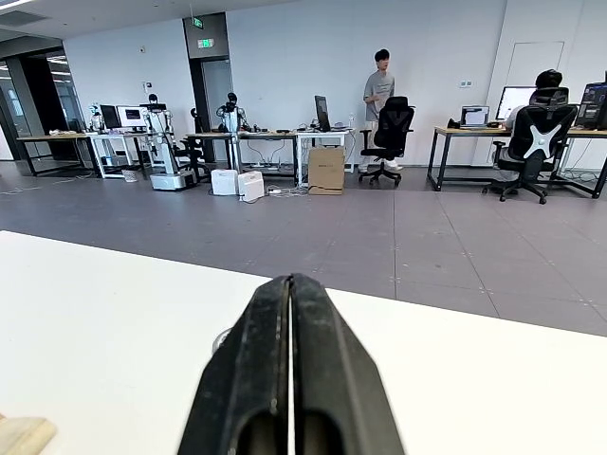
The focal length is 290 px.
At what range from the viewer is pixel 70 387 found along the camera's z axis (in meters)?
0.24

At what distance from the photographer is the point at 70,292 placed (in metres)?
0.37

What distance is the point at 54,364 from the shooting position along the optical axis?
10.43 inches

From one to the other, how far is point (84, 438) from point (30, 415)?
0.06 metres

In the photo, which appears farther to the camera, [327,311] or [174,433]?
[174,433]

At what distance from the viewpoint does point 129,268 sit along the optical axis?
0.41 meters

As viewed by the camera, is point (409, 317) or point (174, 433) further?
point (409, 317)

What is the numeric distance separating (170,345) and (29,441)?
11.5 cm

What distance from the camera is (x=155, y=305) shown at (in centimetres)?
33.5

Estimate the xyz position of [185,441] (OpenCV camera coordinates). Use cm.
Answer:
(-2.0, 3.3, 5.0)

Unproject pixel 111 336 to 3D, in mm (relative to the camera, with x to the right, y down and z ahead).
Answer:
(-191, 84, 296)

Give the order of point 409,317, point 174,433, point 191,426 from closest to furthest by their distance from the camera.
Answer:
1. point 191,426
2. point 174,433
3. point 409,317

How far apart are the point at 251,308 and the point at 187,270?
0.36m

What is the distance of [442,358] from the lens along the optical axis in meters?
0.25

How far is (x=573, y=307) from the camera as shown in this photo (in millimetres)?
1249

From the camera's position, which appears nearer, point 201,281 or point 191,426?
point 191,426

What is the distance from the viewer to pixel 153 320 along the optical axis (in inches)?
12.34

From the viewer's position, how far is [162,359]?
0.27 m

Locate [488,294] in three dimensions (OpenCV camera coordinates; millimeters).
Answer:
(898, 192, 1357)

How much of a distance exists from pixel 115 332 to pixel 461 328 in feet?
1.15

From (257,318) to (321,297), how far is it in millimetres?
18

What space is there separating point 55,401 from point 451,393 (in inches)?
12.39

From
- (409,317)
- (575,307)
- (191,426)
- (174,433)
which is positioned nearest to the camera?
(191,426)
